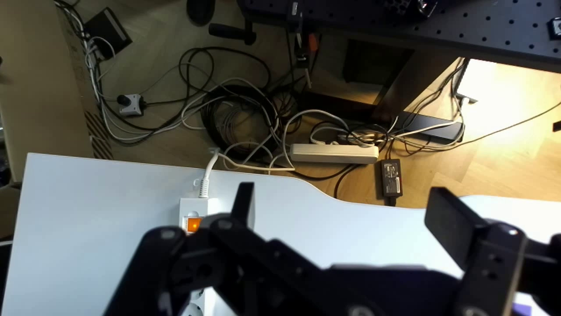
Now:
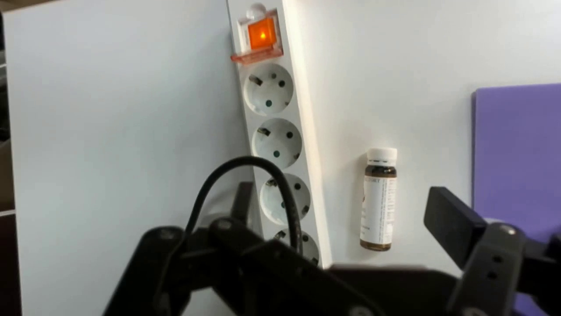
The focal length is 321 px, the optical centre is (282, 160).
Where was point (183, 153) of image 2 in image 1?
hidden
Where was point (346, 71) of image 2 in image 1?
hidden
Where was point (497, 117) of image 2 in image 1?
hidden
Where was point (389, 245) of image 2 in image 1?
out of view
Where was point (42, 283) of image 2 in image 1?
out of view
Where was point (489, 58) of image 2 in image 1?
[310, 254]
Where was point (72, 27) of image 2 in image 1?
[80, 176]
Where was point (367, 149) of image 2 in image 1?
hidden
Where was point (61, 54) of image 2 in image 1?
[67, 190]
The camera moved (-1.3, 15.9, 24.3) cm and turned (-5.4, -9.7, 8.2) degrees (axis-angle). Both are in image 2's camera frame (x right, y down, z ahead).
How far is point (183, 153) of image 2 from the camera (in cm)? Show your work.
In image 1: hidden, so can't triangulate
Depth by eye ≈ 31.7 cm
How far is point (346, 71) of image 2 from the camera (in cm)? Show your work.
In image 1: hidden, so can't triangulate
Depth by eye ≈ 26.9 cm
